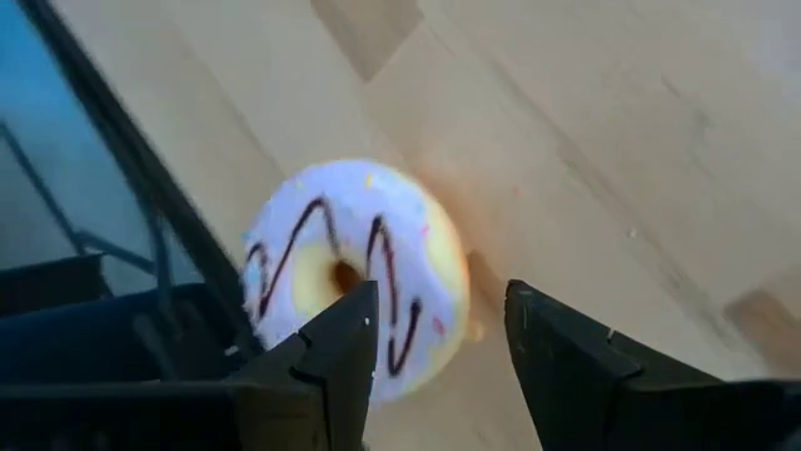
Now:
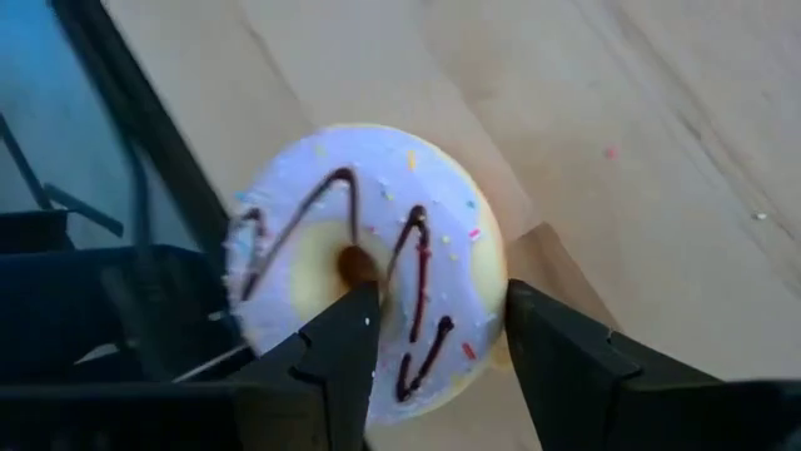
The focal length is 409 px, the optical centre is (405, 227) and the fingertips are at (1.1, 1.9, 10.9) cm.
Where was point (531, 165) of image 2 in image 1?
[458, 205]
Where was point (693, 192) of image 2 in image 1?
[581, 217]
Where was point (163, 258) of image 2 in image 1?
[180, 302]
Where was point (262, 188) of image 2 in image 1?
[260, 225]
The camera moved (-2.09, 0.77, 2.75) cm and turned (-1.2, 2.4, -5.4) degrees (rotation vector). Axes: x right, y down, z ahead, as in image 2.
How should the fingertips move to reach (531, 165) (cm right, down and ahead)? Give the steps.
Match in image 1: (458, 205)
Lens distortion: small
Without the rotation = (458, 205) rotated by (1.2, -2.4, 5.4) degrees = (443, 201)
Parallax in x = 443 - 531 = -88 px
Pixels from centre = 443 - 405 = 38 px
Depth = (focal length × move right - pixels from centre × move ahead) / parallax = (409 × (-2.09) - 38 × 2.75) / (-88) = (-854.81 - 104.5) / (-88) = -959.31 / (-88) = 10.9 cm
Right of the camera = (x - centre x) × depth / focal length = (531 - 405) × 10.9 / 409 = 3.4 cm
Down from the camera = (y - centre y) × depth / focal length = (165 - 227) × 10.9 / 409 = -1.7 cm
Offset = (right, down, depth) - fingertips = (3.4, -1.7, 10.9) - (1.1, 1.9, 10.9) = (2.3, -3.6, 0.0) cm
Would closing now pinch that exact spot? no
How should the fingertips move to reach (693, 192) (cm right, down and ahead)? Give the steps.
Match in image 1: (581, 217)
Lens distortion: small
Without the rotation = (581, 217) rotated by (1.2, -2.4, 5.4) degrees = (562, 224)
Parallax in x = 562 - 693 = -131 px
Pixels from centre = 562 - 405 = 157 px
Depth = (focal length × move right - pixels from centre × move ahead) / parallax = (409 × (-2.09) - 157 × 2.75) / (-131) = (-854.81 - 431.75) / (-131) = -1286.56 / (-131) = 9.8 cm
Right of the camera = (x - centre x) × depth / focal length = (693 - 405) × 9.8 / 409 = 6.9 cm
Down from the camera = (y - centre y) × depth / focal length = (192 - 227) × 9.8 / 409 = -0.8 cm
Offset = (right, down, depth) - fingertips = (6.9, -0.8, 9.8) - (1.1, 1.9, 10.9) = (5.8, -2.7, -1.1) cm
Would closing now pinch that exact spot? no
